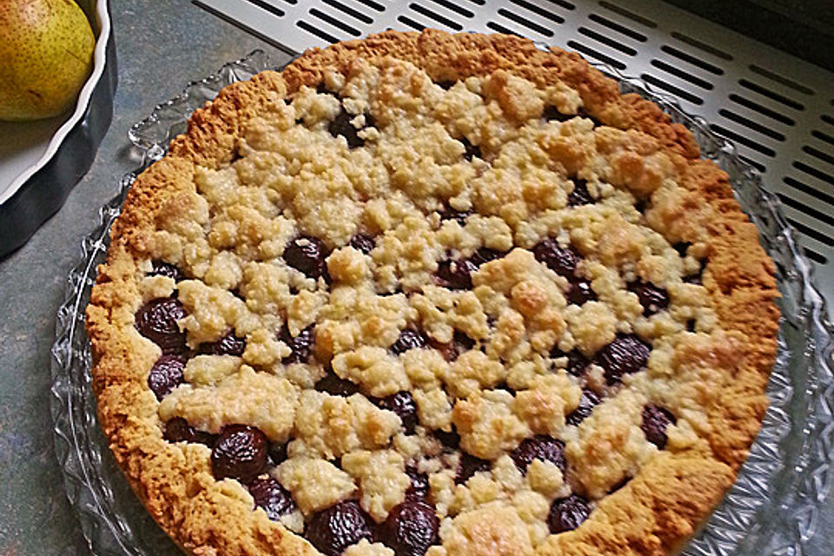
[request] How far is the dark cherry in filling at (240, 453) from where the picture was taken?
[reply] 52.6 cm
[request] Give the depth of the ventilation slot at (761, 109) relative to the camera.
[reply] 65.1 cm
[request] Would you say pixel (793, 142) sits under 30 cm away from the camera? Yes or no?
[reply] no
[request] What depth would a depth sensor at the camera report for pixel (227, 169)?
[reply] 59.5 cm
[request] Work out how far the ventilation slot at (761, 109) is from the dark cherry in filling at (240, 453).
[reply] 27.8 cm
